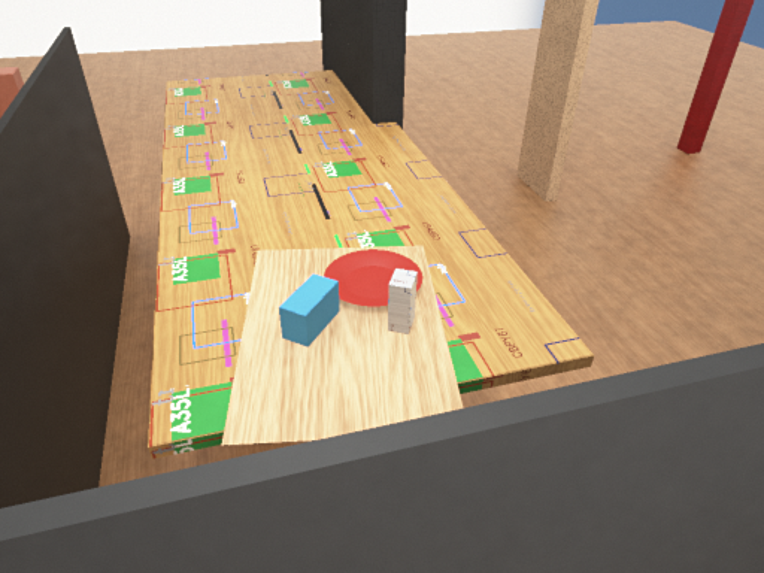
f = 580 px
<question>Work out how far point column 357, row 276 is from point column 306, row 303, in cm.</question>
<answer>18.7</answer>
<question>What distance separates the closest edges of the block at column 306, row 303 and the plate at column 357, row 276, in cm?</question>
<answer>1.2</answer>
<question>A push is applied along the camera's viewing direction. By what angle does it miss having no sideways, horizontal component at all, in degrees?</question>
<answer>54</answer>
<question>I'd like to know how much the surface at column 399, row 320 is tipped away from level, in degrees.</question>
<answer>90</answer>
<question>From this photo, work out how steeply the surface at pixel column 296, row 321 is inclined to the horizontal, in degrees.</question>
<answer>89</answer>
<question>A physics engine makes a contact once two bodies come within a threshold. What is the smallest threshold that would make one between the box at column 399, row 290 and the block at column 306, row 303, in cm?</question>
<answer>9.1</answer>
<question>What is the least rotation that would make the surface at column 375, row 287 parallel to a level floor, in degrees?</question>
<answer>0</answer>
